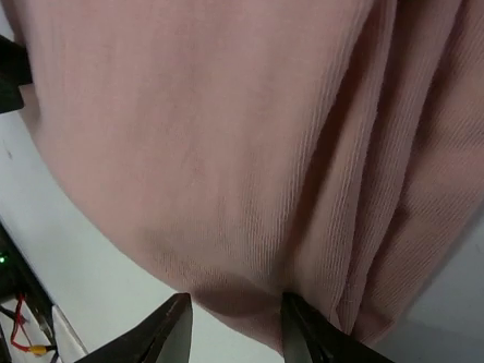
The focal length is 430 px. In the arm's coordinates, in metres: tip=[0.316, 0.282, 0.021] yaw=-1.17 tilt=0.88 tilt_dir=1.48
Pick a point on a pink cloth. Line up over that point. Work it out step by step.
Pink cloth: at (265, 140)
Spot straight below the gripper: (236, 302)
Error right in the picture ≈ 0.007 m
Error up in the picture ≈ 0.057 m
Picture right, in the arm's axes = (cos(yaw), sin(yaw)) = (cos(-1.17), sin(-1.17)) = (0.390, -0.921)
Picture up, in the arm's axes = (-sin(yaw), cos(yaw)) = (0.921, 0.390)
Move = error right × picture right + error up × picture up = 0.007 × (0.390, -0.921) + 0.057 × (0.921, 0.390) = (0.055, 0.016) m
New position = tip + move = (0.316, 0.282) + (0.055, 0.016) = (0.371, 0.298) m
Length of the move = √(0.055² + 0.016²) = 0.057 m
Already lined up (within 0.02 m)? 0.057 ≥ 0.02, so no
